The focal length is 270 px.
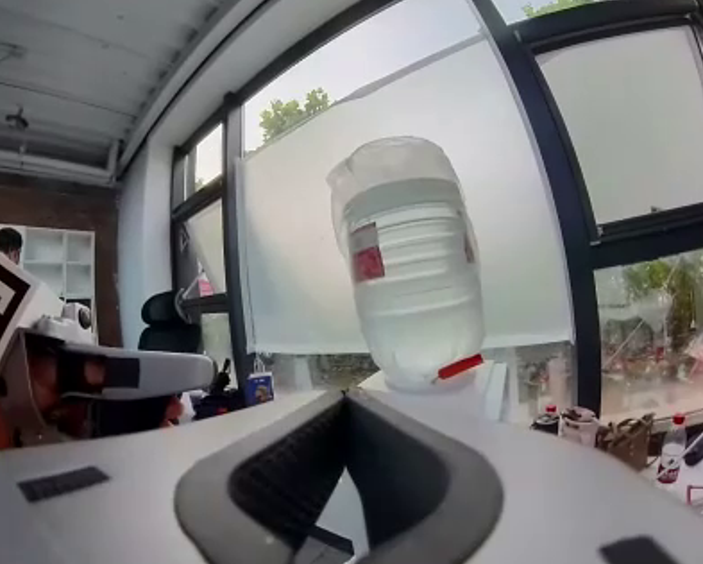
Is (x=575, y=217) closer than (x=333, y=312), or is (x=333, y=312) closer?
(x=575, y=217)

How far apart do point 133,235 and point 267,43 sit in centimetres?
192.7

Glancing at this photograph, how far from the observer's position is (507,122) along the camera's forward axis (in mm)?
813

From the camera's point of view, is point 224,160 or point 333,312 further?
point 224,160

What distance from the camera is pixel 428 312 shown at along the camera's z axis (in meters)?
0.438

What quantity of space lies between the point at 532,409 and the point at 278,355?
1273 mm

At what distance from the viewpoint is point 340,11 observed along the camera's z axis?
1093 mm

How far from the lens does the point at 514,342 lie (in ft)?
2.811

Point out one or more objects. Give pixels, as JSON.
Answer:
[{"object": "large water bottle", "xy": [410, 251]}]

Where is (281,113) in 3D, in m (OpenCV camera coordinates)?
(-0.416, -0.999, 1.409)

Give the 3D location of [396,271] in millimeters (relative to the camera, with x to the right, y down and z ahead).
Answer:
(75, -18, 448)

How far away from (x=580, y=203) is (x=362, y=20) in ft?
4.554

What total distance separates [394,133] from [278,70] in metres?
0.996

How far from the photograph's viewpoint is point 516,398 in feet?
2.965

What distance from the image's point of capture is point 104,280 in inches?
87.94

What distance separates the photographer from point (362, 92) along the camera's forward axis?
111.5 cm

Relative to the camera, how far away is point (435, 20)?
0.898 m
